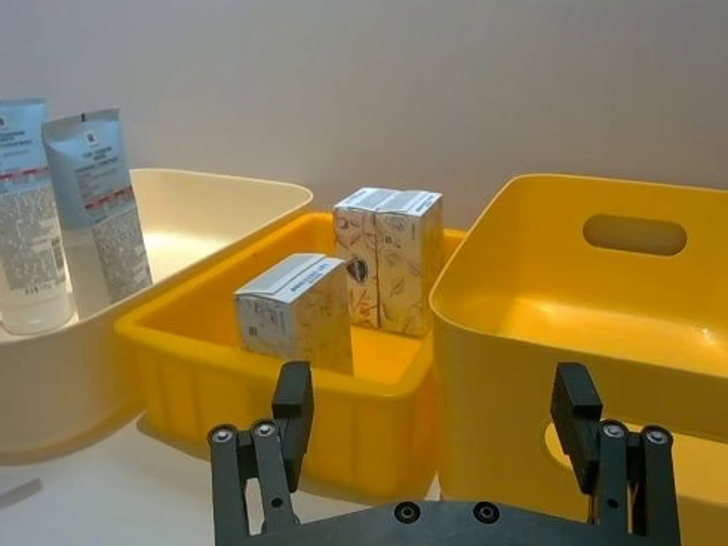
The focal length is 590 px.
Operator: At what distance from the camera does the spot at (607, 252) appear?
Robot: The camera is 47.9 centimeters from the spot at (607, 252).
Operator: Work out how far the spot at (227, 235) is from the camera's viewpoint.
Robot: That's 63.6 centimeters.
Operator: How far is the spot at (28, 264) from me, looking through this camera?
Robot: Roughly 45.2 centimeters from the viewpoint.
